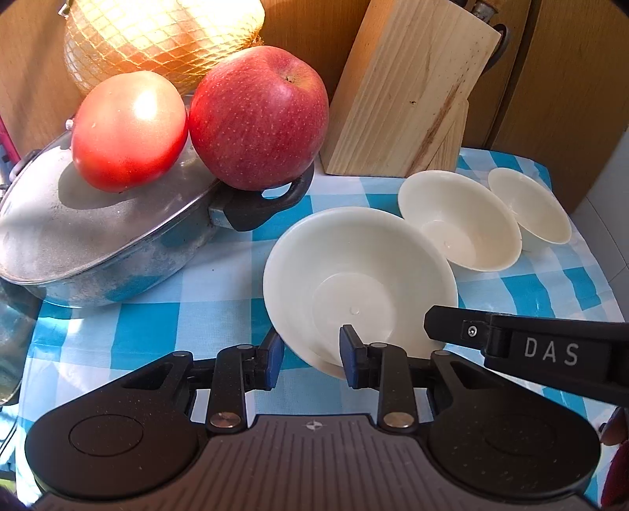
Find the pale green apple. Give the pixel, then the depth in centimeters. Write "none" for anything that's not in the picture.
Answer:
none
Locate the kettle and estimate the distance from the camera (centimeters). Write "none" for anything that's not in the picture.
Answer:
none
The tomato further away than pixel [181, 325]? Answer yes or no. Write "none" for anything that's not in the picture.
Answer:
no
How much distance separates the camera from the apple? Report lengths in centimeters. Write "none" for anything that's not in the picture.
Answer:
12.2
